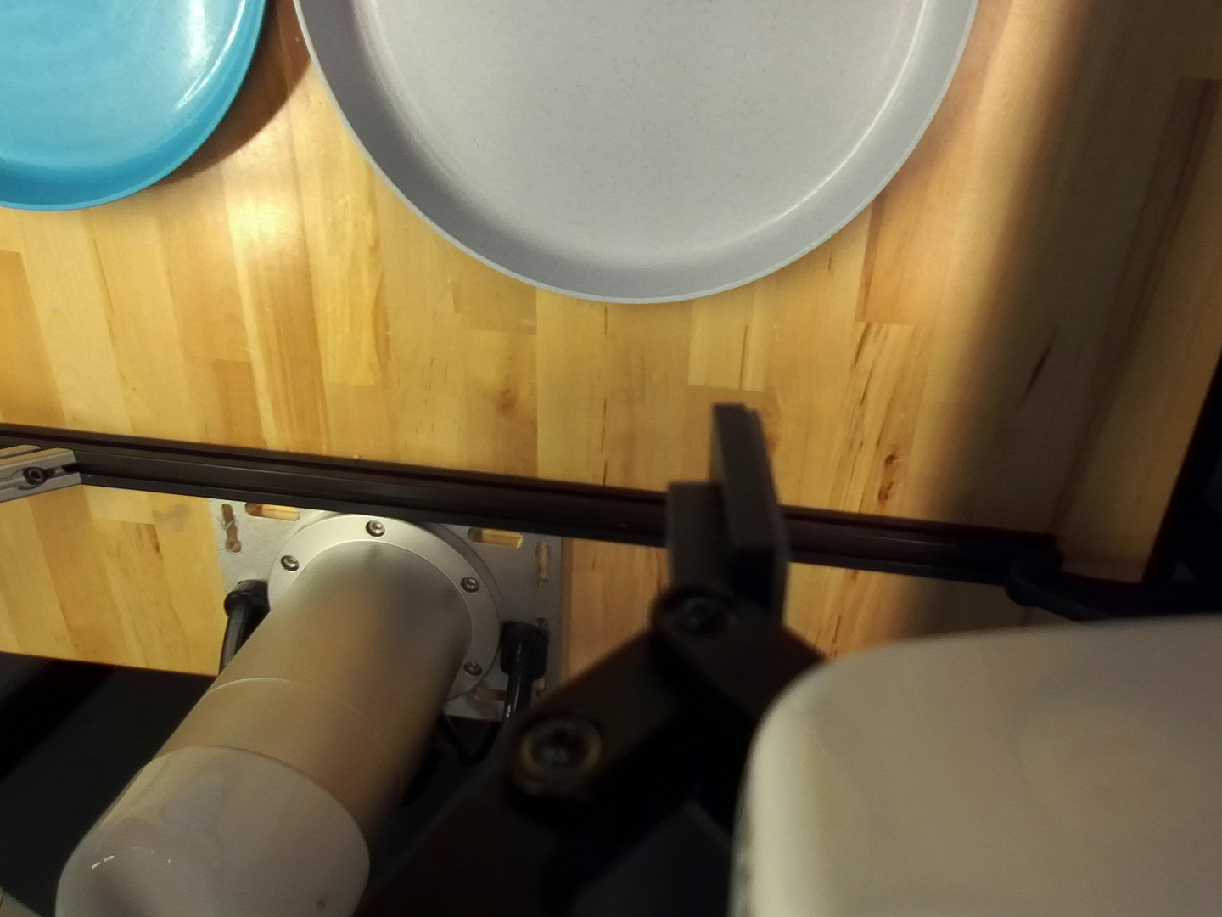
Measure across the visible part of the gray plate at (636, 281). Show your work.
Real size: about 21.4 cm
Edges: (366, 151), (910, 151)
Size in pixels = 910 - 366 = 544 px
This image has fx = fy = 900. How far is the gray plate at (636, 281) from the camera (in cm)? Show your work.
Depth = focal length * real size / size in pixels = 900 * 21.4 / 544 = 35.4 cm
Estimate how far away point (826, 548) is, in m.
0.43
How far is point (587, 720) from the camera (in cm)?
9.6
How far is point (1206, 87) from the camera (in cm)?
33.7
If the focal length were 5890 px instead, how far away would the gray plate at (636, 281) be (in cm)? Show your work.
Depth = focal length * real size / size in pixels = 5890 * 21.4 / 544 = 231.7 cm
